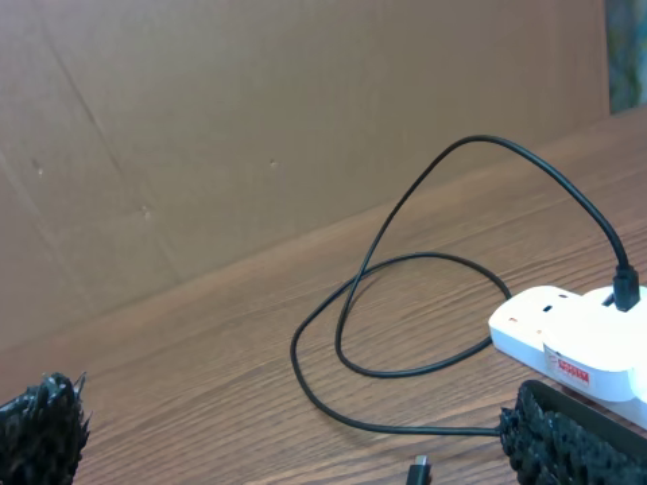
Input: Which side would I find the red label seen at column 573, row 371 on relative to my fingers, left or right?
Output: Looks like right.
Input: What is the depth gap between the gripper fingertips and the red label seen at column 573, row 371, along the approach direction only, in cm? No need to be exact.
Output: 13 centimeters.
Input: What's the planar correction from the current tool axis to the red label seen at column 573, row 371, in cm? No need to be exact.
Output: You'd move 16 centimeters right and 10 centimeters down.
